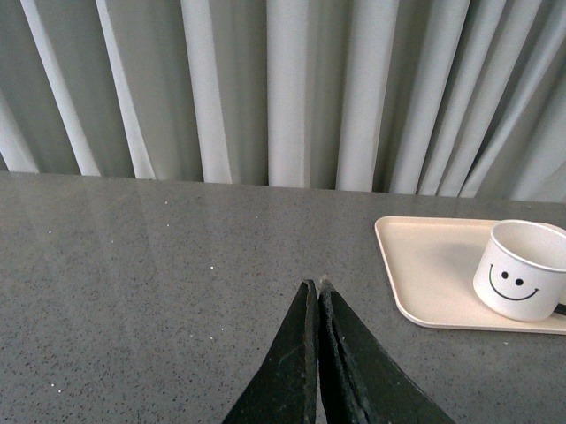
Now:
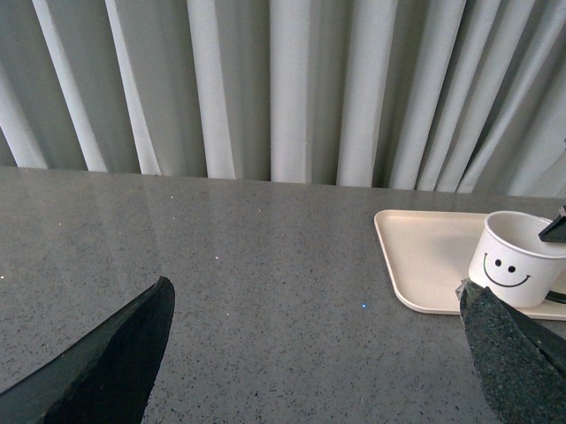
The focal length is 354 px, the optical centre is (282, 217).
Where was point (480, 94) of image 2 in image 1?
[484, 97]
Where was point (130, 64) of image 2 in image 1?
[122, 65]
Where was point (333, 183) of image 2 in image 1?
[333, 187]
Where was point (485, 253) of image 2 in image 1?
[491, 265]
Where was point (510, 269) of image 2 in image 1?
[518, 282]
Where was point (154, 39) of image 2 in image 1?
[147, 40]
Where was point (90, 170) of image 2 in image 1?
[83, 174]
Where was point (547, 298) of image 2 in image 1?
[556, 311]
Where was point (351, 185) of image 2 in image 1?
[351, 190]
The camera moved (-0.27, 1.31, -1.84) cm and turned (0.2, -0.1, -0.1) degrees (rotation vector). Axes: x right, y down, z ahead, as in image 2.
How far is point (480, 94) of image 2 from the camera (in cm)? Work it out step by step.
Same point in image 1: (484, 97)
Lens distortion: small
With the camera's turn undone = (484, 97) rotated by (-0.2, 0.1, 0.1) degrees = (485, 99)
Disparity in x = 485 - 480 = 5 px, too small to triangulate
Depth by eye ≈ 57.4 cm
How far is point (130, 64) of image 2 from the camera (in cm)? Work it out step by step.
Same point in image 1: (122, 65)
Lens distortion: small
With the camera's turn undone = (122, 65) rotated by (-0.2, 0.1, 0.1) degrees = (123, 66)
Disparity in x = 123 - 130 = -7 px, too small to triangulate
Depth by eye ≈ 57.5 cm
